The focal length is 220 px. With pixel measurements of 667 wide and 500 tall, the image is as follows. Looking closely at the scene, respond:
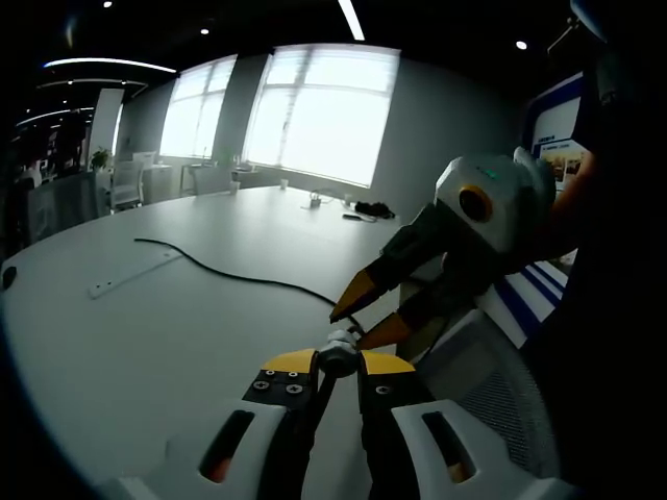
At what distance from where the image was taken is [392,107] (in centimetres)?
195.7

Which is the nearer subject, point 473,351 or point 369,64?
point 473,351

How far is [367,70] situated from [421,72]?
0.65m

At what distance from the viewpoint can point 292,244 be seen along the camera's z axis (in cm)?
75.1

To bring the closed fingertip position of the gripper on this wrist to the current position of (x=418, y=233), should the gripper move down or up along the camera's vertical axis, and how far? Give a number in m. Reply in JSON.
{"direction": "up", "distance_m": 0.074}

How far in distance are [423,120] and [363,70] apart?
38.96 inches

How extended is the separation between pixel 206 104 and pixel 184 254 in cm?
385.7

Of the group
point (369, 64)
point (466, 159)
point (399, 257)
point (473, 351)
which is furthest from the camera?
point (369, 64)

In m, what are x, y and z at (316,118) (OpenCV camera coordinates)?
(-0.250, -1.645, 2.337)

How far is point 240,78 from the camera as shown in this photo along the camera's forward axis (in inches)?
93.88

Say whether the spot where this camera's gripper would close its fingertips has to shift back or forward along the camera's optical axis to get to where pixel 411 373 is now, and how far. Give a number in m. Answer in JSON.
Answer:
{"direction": "back", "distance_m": 0.034}

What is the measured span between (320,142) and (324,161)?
0.851 feet

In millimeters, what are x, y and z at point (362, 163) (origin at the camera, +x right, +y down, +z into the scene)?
(288, -1014, 2344)

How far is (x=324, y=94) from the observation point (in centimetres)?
220.2

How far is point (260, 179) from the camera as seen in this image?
2752mm

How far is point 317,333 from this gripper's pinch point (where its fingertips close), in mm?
286

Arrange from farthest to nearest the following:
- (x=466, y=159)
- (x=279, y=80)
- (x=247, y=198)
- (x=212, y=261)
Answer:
(x=279, y=80) > (x=247, y=198) > (x=212, y=261) > (x=466, y=159)

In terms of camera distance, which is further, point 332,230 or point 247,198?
point 247,198

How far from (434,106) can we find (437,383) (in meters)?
2.48

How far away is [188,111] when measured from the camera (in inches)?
111.75

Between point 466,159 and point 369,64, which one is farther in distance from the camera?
point 369,64

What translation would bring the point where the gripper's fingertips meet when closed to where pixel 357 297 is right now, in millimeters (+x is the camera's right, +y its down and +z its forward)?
(13, -24, 52)

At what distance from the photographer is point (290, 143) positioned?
253.9cm

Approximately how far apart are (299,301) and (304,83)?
290.5cm

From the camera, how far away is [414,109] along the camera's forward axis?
6.185 ft

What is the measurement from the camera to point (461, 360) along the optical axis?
0.25 metres

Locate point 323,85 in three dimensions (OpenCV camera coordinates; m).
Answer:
(-0.163, -2.069, 2.166)
